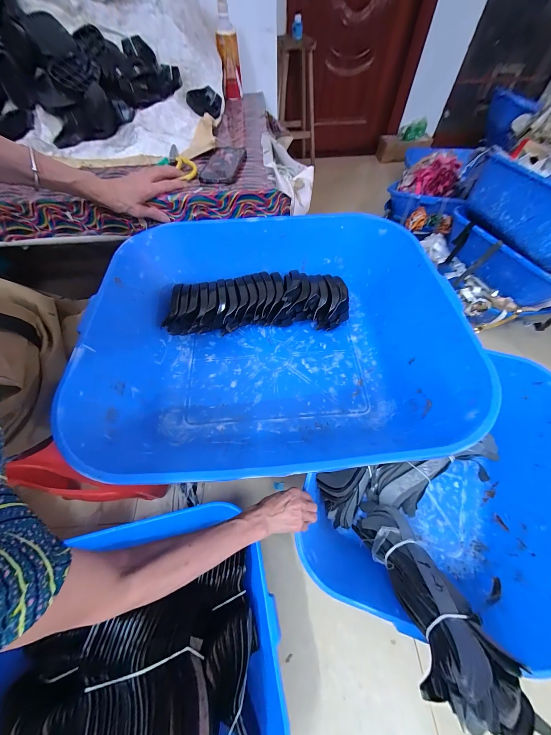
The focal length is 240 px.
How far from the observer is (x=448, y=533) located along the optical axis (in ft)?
2.019

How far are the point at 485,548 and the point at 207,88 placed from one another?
1512 mm

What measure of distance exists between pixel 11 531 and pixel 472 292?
150.6 cm

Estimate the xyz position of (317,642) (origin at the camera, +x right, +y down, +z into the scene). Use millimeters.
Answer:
(110, 721, 642)

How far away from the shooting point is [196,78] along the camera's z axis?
2.688 feet

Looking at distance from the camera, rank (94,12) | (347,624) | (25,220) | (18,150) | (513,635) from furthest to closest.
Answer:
(94,12) → (347,624) → (25,220) → (513,635) → (18,150)

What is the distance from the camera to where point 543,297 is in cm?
99.1

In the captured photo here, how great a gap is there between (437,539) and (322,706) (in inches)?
19.25

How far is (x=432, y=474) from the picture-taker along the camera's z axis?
60.5 cm

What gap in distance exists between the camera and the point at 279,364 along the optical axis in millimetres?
537

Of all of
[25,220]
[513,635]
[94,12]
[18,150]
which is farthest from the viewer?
[94,12]

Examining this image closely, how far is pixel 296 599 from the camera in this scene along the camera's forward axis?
26.92 inches

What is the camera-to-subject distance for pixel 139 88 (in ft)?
2.376

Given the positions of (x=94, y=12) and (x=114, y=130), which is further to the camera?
(x=94, y=12)

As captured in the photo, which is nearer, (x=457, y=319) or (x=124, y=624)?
(x=457, y=319)

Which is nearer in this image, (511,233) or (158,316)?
(158,316)

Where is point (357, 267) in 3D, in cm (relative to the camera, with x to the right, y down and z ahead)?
(20.1, -24.4, 60.0)

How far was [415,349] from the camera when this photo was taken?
463mm

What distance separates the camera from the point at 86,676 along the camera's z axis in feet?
1.503

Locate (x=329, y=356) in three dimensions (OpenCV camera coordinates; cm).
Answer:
(11.9, -2.4, 54.6)

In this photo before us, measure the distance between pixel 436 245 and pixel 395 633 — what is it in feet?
5.108

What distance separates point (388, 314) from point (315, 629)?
32.86 inches

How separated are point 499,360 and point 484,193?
3.111ft
